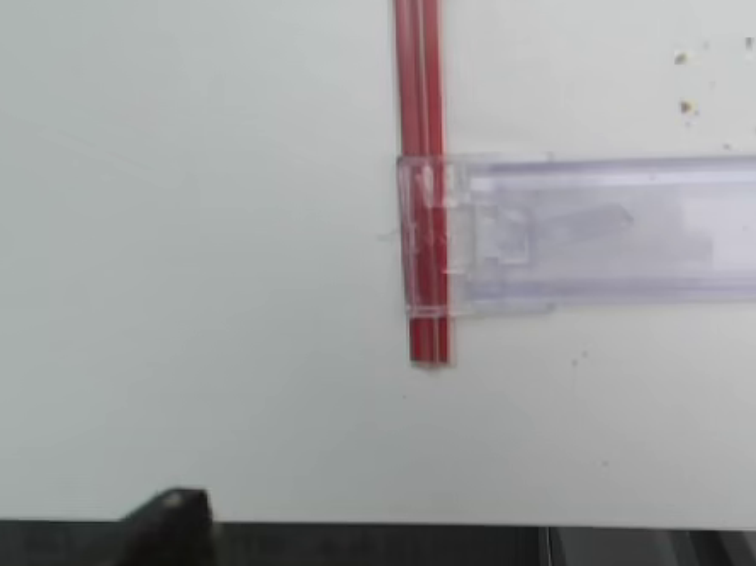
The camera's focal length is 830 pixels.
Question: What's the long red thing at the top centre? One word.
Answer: Strip

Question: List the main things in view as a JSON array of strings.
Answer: ["red strip", "clear plastic piece", "white surface", "small specks of debris", "blurry dark object at the bottom edge"]

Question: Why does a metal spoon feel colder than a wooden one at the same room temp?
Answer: Metal conducts heat away from your hand faster than wood does.

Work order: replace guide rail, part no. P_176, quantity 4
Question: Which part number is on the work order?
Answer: P_176

Question: The red strip at x=420, y=172 sits on which side of the fingers, left or right?
Answer: left

Question: Along the line the hand is pointing, how far ahead of the fingertips does the red strip at x=420, y=172 lie, in inches? No need to be exact.
Answer: 4 inches

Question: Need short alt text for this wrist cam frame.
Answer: Red strip and clear plastic piece on a white surface

